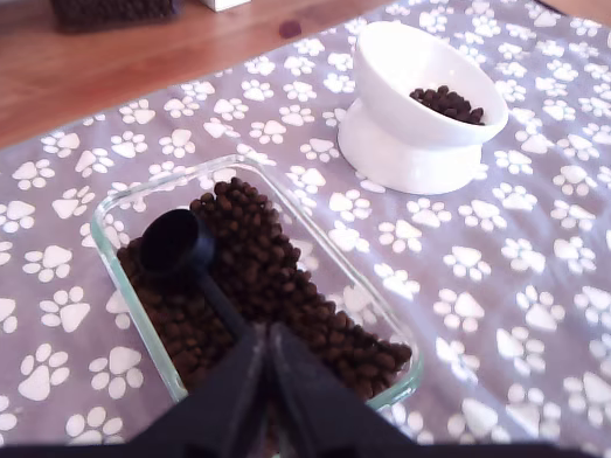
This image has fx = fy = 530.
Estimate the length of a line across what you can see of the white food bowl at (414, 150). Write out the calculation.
Real span: about 14.3 cm
Opposite edges: (380, 183), (449, 45)
Span in the image = sqrt((449 - 380)^2 + (183 - 45)^2) = 154 px
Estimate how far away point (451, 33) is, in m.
0.736
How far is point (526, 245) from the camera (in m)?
0.429
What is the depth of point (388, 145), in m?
0.453
